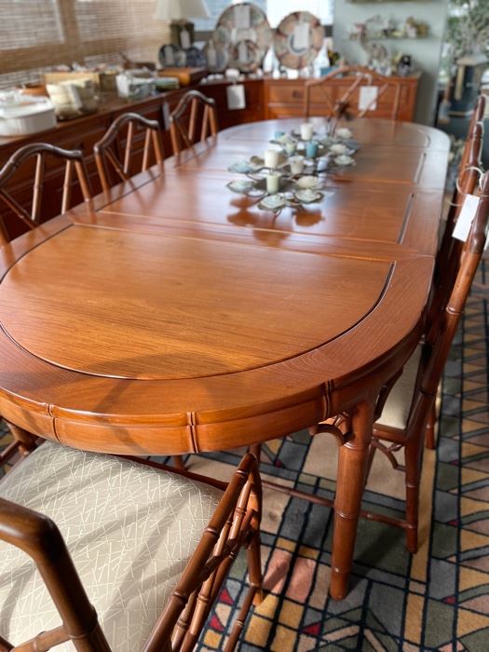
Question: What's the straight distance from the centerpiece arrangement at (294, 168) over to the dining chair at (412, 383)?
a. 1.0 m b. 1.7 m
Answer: a

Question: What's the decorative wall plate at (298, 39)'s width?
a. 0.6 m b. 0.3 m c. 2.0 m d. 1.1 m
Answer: b

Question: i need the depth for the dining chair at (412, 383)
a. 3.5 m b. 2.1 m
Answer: b

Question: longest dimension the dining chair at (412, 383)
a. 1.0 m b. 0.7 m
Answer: a

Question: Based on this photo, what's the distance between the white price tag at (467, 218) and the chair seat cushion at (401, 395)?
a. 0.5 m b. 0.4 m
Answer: a

